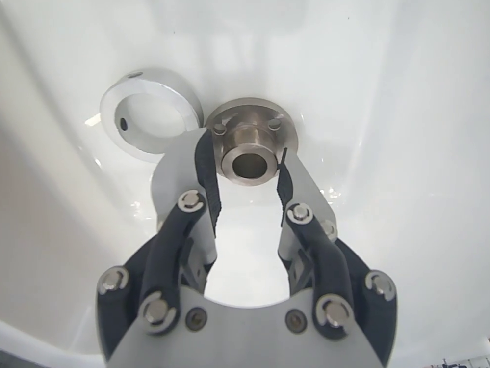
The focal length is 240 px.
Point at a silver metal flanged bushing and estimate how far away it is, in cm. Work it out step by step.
Pixel: (252, 131)
Edges: (243, 98), (264, 182)
Apparent span = √((264 - 243)² + (182 - 98)²) = 87 px
Actual span ≈ 4.6 cm
Depth = focal length · actual span / apparent span = 240 · 4.6 / 87 = 12.7 cm
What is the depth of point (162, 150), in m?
0.13
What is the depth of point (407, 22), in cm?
10.1
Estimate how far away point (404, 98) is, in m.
0.12
